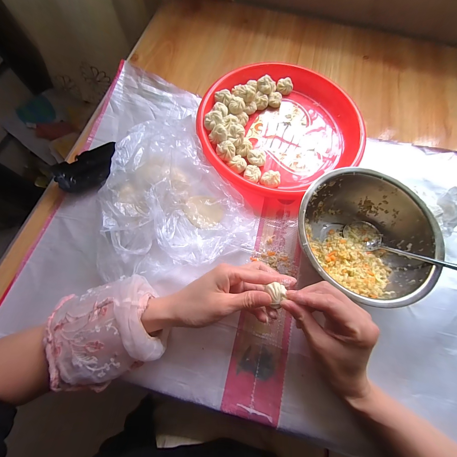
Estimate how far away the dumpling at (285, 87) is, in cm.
43.7
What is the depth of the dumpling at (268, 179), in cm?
36.1
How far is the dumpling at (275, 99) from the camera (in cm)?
42.5
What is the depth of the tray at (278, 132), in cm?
39.4
